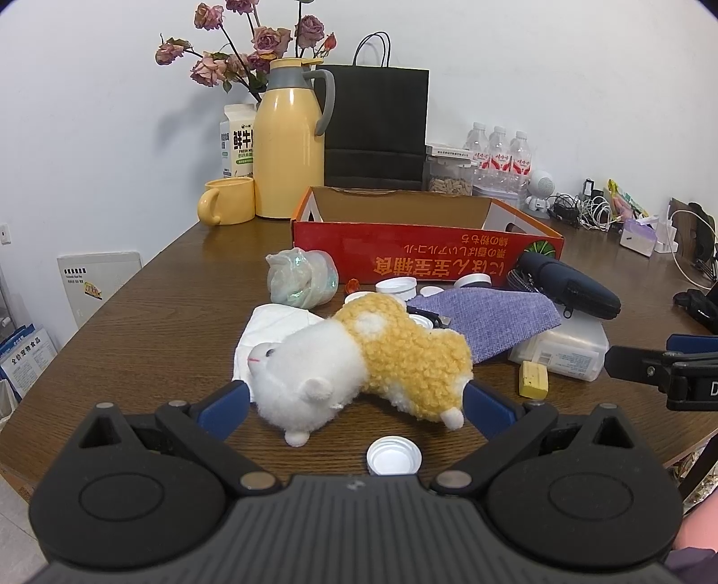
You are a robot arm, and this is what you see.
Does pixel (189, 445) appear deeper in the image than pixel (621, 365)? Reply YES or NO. NO.
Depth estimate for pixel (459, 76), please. 69.2cm.
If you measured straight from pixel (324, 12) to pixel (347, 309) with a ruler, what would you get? 82.2cm.
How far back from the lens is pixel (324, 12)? 60.3cm.
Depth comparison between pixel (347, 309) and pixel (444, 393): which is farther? Pixel (347, 309).
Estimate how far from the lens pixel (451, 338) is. 19.6cm.
